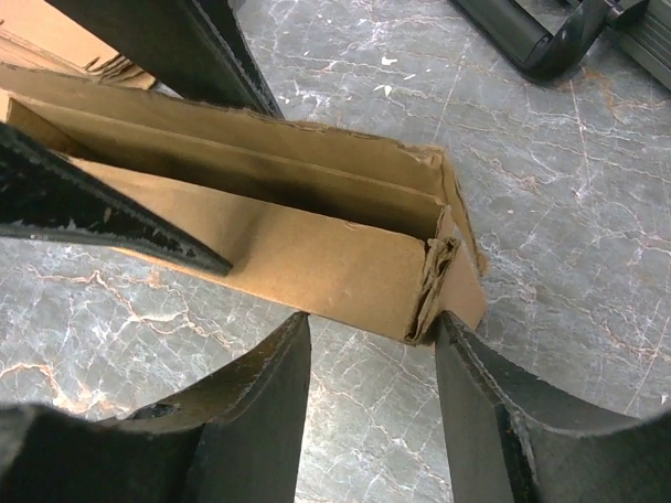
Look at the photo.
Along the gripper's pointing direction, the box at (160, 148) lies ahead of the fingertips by 5.2cm.
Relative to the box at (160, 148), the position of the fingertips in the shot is lower.
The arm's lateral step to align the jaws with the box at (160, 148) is 7.2cm left.
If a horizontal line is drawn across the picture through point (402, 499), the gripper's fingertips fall above it.
